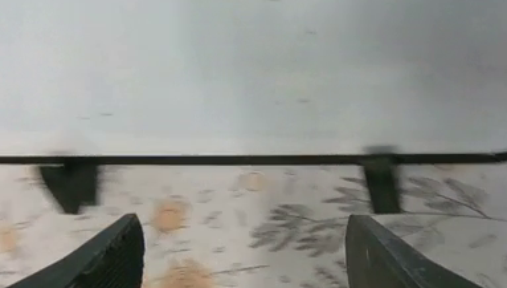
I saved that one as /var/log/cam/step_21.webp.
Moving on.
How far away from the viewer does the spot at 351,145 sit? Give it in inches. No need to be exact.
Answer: 9 in
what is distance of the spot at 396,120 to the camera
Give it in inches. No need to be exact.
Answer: 8 in
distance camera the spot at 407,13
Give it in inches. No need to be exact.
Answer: 7 in
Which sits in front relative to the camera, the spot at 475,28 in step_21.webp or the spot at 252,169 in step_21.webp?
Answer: the spot at 475,28 in step_21.webp
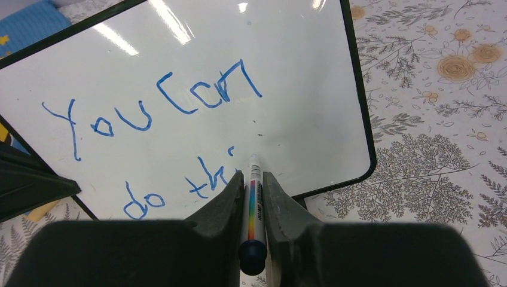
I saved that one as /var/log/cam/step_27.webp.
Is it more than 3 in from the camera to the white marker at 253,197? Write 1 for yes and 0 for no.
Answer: 1
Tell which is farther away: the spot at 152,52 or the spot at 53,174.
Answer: the spot at 53,174
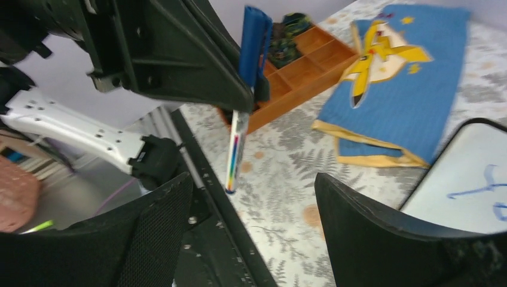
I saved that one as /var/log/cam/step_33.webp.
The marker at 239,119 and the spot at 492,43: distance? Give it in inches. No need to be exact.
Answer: 27 in
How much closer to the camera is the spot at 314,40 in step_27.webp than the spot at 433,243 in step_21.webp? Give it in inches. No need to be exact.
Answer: 2 in
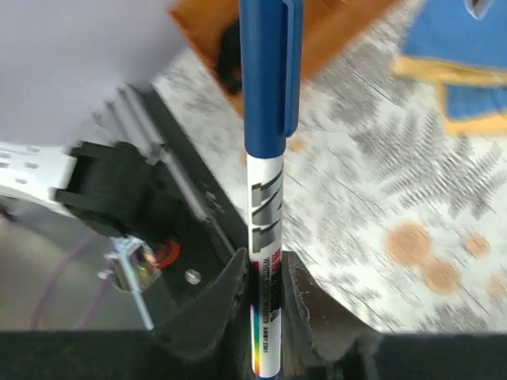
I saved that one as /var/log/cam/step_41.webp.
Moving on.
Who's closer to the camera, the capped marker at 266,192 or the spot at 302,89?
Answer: the capped marker at 266,192
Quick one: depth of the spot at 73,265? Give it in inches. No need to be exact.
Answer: 23 in
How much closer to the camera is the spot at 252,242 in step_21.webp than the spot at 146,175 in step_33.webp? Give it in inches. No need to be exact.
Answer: 6 in
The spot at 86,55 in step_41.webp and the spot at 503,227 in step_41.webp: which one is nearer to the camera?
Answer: the spot at 503,227 in step_41.webp
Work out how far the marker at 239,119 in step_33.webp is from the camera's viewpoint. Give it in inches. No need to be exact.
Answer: 6 in
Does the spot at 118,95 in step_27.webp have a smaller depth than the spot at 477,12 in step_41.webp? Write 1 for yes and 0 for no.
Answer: 1
